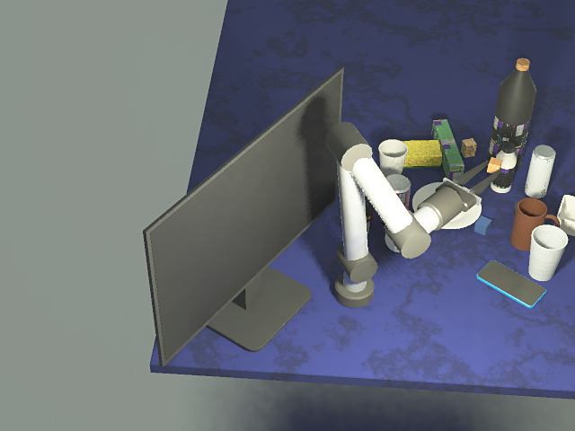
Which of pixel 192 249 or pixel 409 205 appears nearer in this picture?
pixel 192 249

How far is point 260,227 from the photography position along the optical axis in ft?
6.979

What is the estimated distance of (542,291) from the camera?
231.1 centimetres

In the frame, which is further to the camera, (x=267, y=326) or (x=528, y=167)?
(x=528, y=167)

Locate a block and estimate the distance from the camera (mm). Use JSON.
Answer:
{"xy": [468, 147], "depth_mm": 2633}

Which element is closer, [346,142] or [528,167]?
[346,142]

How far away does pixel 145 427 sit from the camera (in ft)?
10.410

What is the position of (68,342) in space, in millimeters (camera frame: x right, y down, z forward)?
(-721, 419, 3414)

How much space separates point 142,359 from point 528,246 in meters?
1.464

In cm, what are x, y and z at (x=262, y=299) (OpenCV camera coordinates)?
(-5.5, 18.5, 228.6)

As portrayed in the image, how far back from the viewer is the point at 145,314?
3503 millimetres

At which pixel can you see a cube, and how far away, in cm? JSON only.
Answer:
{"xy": [482, 225], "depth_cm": 243.4}

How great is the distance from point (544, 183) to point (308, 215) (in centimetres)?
61.5

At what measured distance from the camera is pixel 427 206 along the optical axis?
6.807ft

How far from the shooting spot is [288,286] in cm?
231.4

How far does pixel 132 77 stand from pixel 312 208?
2370 mm

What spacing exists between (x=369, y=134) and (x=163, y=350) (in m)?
0.968

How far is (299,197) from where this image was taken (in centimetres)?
222.0

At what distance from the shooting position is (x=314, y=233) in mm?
2450
